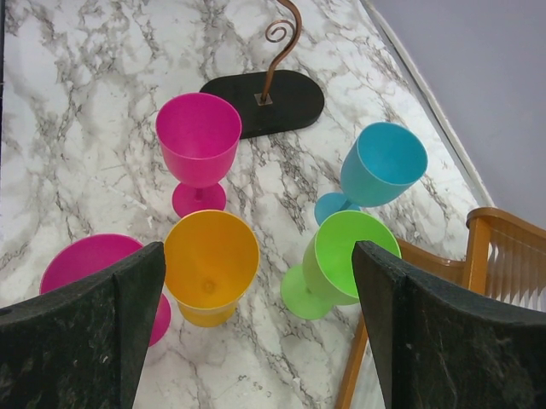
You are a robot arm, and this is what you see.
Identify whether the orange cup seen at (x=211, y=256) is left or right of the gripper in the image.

left

